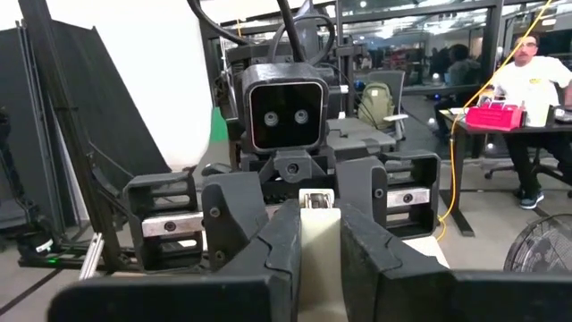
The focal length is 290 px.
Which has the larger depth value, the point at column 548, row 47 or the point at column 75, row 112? The point at column 548, row 47
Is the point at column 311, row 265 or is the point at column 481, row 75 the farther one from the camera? The point at column 481, row 75
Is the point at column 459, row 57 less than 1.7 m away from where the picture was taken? Nope
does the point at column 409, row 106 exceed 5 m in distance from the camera Nope
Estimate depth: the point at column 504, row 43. Approx. 3.20 m
